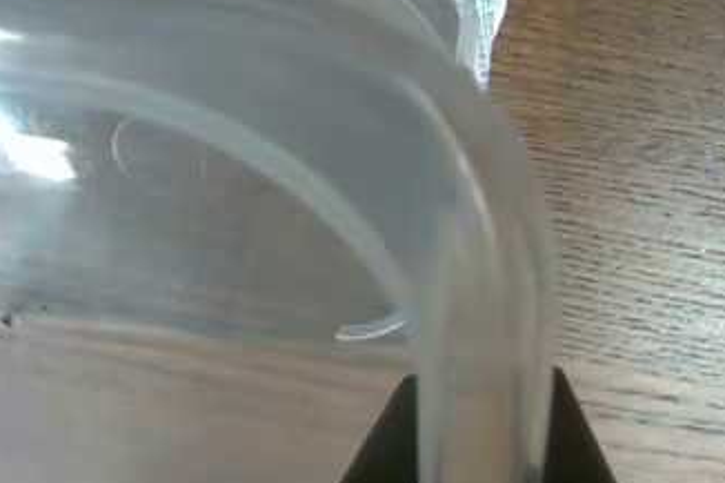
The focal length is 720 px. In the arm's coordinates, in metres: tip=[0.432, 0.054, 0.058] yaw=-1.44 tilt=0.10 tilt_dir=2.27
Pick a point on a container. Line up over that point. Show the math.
Container: at (141, 199)
Where the gripper would land: (477, 170)
Error right in the picture ≈ -0.077 m
Error up in the picture ≈ -0.012 m
Picture right, in the arm's axes = (cos(yaw), sin(yaw)) = (cos(-1.44), sin(-1.44)) = (0.130, -0.991)
Picture up, in the arm's axes = (-sin(yaw), cos(yaw)) = (0.991, 0.130)
Move = error right * picture right + error up * picture up = -0.077 * (0.130, -0.991) + (-0.012) * (0.991, 0.130) = (-0.022, 0.075) m
Target = tip + move = (0.432, 0.054) + (-0.022, 0.075) = (0.410, 0.129) m
Length of the move = sqrt((-0.022)^2 + 0.075^2) = 0.078 m
Lined up already (within 0.02 m)? 0.078 >= 0.02, so no
